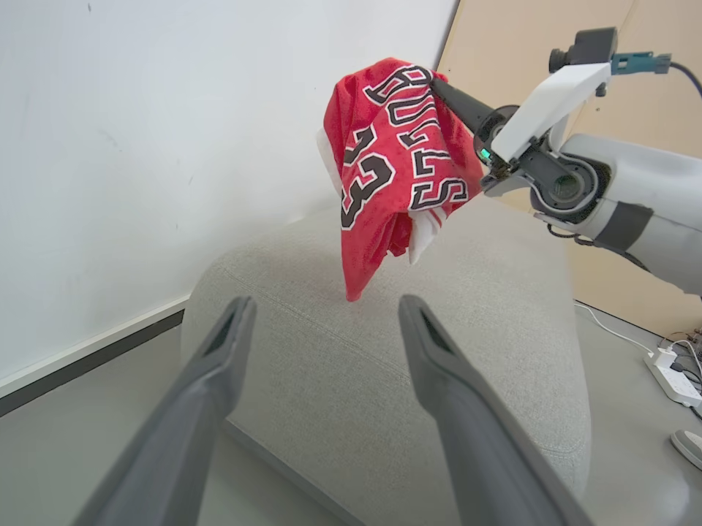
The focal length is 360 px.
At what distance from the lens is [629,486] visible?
816mm

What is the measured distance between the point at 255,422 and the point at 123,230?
0.403 m

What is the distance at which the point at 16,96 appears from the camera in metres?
0.386

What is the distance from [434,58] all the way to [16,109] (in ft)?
5.190

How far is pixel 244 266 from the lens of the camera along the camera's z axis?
496 millimetres

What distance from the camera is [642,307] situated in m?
1.624

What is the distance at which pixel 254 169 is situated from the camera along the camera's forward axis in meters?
0.837

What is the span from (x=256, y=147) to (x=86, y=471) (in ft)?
2.287

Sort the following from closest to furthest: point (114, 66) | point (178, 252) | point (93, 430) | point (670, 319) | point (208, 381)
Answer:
point (208, 381) < point (114, 66) < point (93, 430) < point (178, 252) < point (670, 319)

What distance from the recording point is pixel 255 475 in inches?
22.22

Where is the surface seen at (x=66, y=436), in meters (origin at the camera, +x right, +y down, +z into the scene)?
(-0.462, 0.284, 0.514)

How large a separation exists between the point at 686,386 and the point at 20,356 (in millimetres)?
1827

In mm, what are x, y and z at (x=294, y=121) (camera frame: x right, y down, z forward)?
(-143, -356, 899)

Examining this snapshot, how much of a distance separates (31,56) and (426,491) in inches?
27.22

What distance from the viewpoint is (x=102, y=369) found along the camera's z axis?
2.107ft

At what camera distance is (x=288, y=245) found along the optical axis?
0.552 metres

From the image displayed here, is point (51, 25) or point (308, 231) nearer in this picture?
point (51, 25)

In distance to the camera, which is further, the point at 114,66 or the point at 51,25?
the point at 114,66

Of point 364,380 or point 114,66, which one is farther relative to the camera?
point 114,66

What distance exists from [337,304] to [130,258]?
431 mm

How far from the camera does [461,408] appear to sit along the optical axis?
0.072m

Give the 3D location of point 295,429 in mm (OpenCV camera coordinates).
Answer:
(-72, 221, 454)

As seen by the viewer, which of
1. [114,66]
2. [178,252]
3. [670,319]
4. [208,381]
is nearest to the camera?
[208,381]
